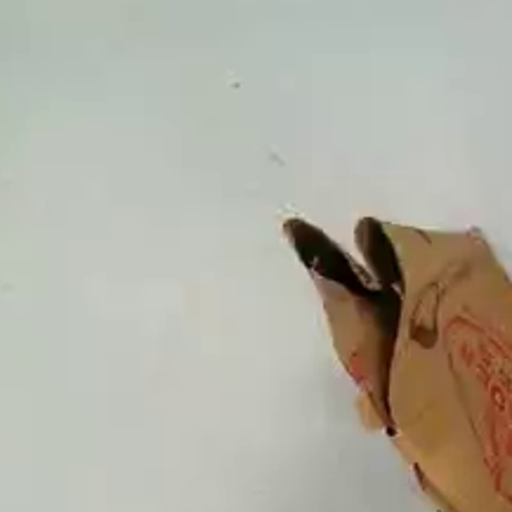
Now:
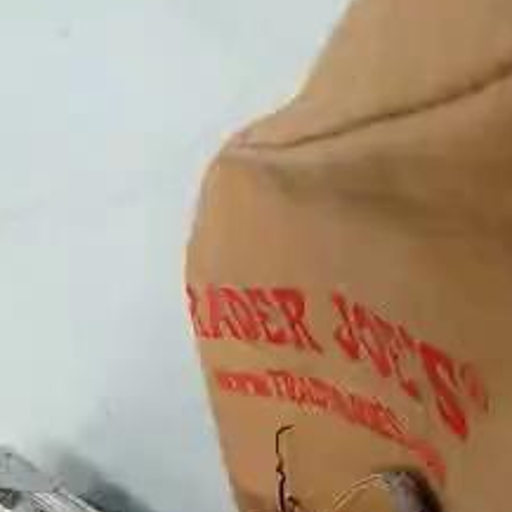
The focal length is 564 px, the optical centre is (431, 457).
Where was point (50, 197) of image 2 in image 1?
[79, 435]
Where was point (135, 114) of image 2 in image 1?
[120, 352]
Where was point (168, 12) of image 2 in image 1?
[119, 274]
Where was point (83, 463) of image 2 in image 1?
out of view
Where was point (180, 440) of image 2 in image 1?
out of view
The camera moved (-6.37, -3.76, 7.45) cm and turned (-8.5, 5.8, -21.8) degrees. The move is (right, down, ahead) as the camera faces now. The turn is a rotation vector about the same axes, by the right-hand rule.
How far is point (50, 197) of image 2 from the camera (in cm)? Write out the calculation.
In image 1: (79, 435)
Lens distortion: too large to triangulate
Depth ≈ 49.9 cm
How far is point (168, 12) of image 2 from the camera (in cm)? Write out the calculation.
In image 1: (119, 274)
Lens distortion: too large to triangulate
Depth ≈ 44.9 cm
